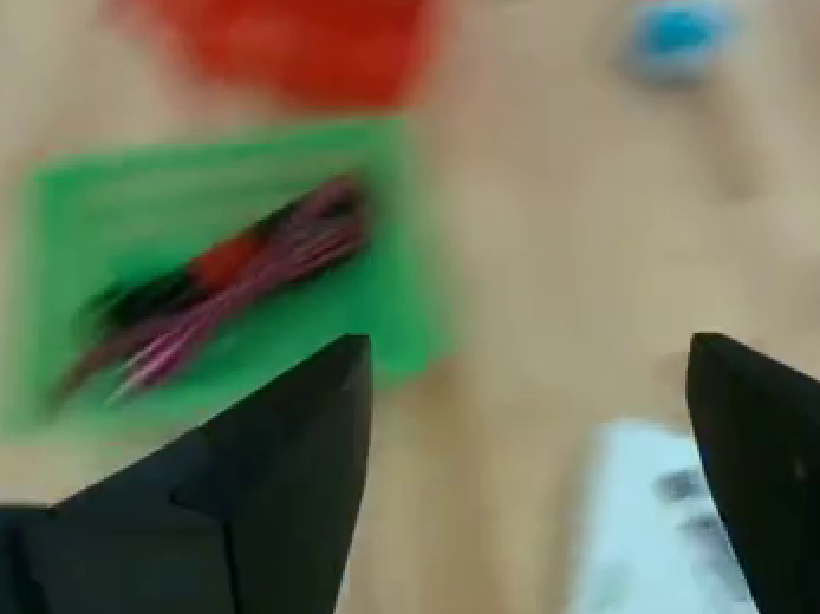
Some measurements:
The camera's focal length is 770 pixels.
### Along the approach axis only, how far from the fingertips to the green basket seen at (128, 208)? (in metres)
0.221 m

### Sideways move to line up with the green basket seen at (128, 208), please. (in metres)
left 0.160 m

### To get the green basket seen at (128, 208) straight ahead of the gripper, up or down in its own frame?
down

